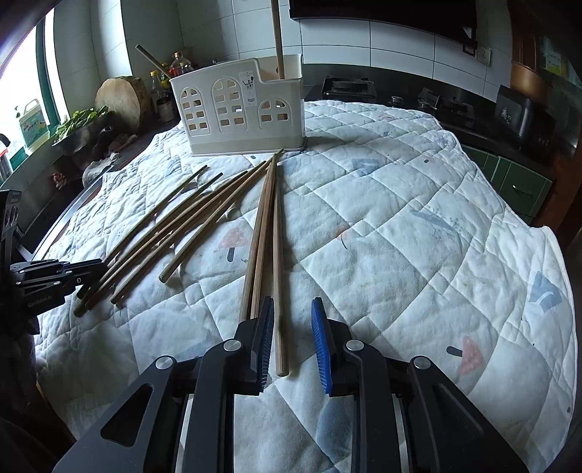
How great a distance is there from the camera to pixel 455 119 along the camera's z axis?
56.1cm

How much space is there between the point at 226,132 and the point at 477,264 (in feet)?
1.142

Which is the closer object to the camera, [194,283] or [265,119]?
[194,283]

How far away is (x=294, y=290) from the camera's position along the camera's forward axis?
154 millimetres

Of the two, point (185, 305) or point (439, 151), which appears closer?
point (185, 305)

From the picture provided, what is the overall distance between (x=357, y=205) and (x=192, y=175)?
0.217 m

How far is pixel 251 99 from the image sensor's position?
0.807ft

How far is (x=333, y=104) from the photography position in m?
0.484

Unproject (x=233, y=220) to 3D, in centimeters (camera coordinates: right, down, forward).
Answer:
(-5.4, -2.6, 20.8)

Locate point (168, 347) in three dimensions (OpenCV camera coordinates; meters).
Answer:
(-0.083, 0.069, 0.127)

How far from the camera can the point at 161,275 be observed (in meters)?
0.158

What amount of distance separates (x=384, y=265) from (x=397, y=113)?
480 mm

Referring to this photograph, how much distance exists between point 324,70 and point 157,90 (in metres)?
0.776

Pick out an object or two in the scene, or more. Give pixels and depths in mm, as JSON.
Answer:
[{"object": "gas stove", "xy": [347, 86], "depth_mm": 660}]

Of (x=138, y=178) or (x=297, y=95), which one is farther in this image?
(x=138, y=178)

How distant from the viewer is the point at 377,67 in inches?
29.21

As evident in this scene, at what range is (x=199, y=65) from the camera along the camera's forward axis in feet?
2.800

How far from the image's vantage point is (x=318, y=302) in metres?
0.121
